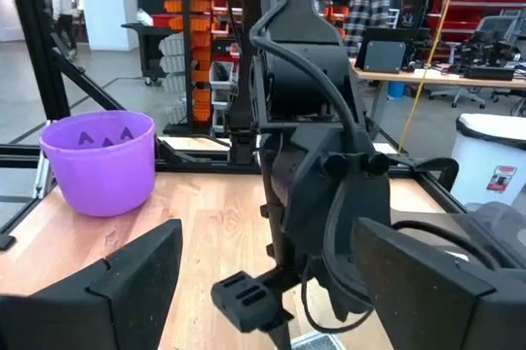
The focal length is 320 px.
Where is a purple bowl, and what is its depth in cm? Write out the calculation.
Position in the image: (99, 160)
Opposite edges: (50, 163), (154, 163)
Apparent span = 154 - 50 = 104 px
True span ≈ 15.1 cm
Distance = focal length * true span / apparent span = 320 * 15.1 / 104 = 46.5 cm
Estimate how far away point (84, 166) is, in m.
0.442
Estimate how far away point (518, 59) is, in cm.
231.6
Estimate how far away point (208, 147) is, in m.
0.749
